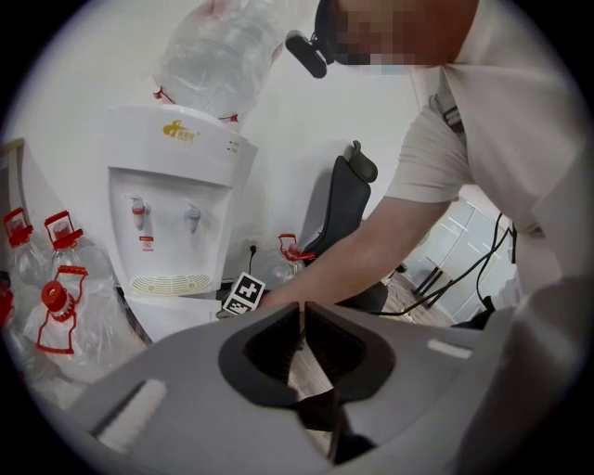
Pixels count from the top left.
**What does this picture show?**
A wide-angle view past a gripper shows a person in a light short-sleeved top reaching down beside a white water dispenser.

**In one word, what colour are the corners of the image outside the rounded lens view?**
Black

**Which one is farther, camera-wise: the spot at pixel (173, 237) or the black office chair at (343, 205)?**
black office chair at (343, 205)

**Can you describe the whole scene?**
A white water dispenser with a large clear bottle on top stands against a pale wall, with more clear bottles with red handles around it. A person in a light short-sleeved top leans in from the right, reaching towards the dispenser, with a black office chair behind their arm. The dark jaws of a grey gripper fill the bottom of the view.

